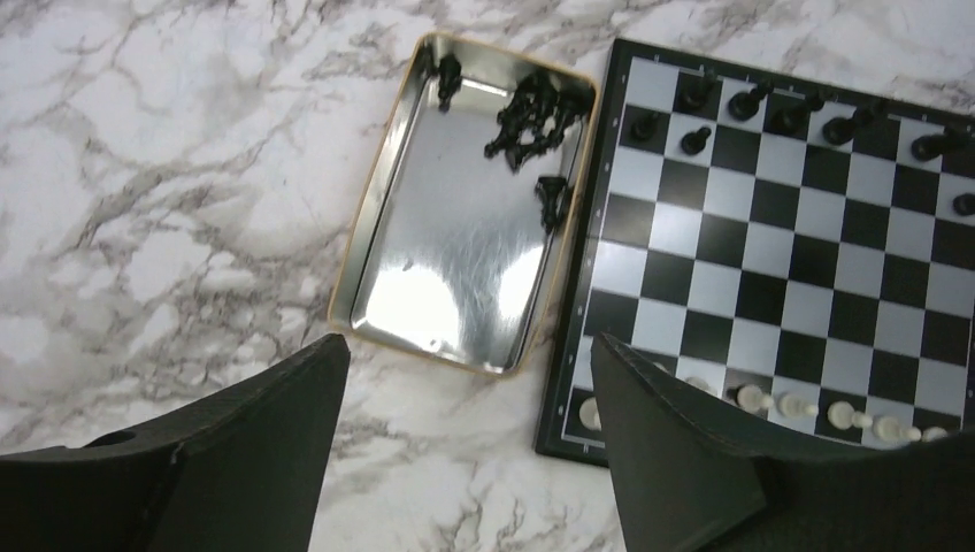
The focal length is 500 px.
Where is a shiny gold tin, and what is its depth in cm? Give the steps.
Pixel: (448, 253)
Edge pixels: (424, 356), (518, 53)
Span in pixels = sqrt((518 - 424)**2 + (356 - 53)**2) = 317 px
True span ~ 19.9 cm
Distance from the camera = focal length * true span / span in pixels = 500 * 19.9 / 317 = 31.4 cm
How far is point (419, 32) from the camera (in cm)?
35.2
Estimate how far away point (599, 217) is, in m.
0.33
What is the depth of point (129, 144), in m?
0.34
